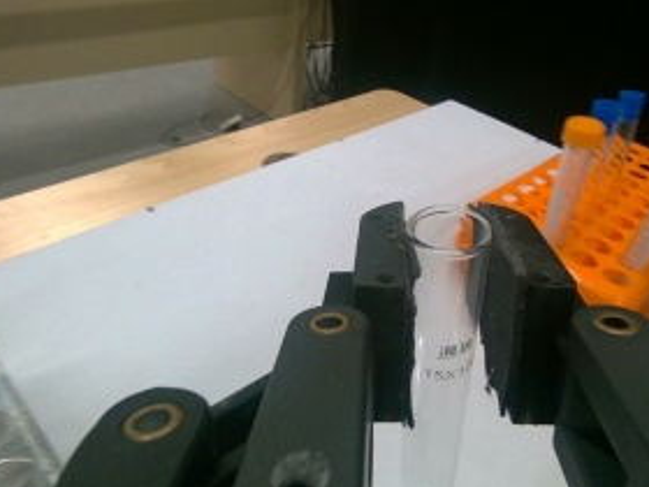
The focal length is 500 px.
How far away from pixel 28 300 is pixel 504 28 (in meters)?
1.180

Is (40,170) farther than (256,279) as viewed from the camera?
Yes

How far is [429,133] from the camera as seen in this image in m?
0.532

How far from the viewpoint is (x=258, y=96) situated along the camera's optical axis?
2.081 meters

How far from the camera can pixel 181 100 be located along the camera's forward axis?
213.9cm

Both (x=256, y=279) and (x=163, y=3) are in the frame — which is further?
(x=163, y=3)

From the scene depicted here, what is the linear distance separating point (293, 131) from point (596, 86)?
81.2 centimetres

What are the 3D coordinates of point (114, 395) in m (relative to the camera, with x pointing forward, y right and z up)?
(0.264, -0.102, -0.075)

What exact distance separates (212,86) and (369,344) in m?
2.357

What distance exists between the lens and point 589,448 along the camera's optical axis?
2.72 inches

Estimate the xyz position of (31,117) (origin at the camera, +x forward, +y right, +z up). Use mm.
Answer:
(1968, -1056, 461)

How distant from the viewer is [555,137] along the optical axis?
1149 mm

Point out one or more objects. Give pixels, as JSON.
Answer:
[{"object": "clear glass tube", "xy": [436, 355]}]

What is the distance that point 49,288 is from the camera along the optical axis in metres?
0.320

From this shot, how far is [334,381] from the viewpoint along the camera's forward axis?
0.062 metres

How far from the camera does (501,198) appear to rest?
351 millimetres

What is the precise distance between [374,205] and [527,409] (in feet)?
1.121

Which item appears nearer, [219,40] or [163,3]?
[163,3]
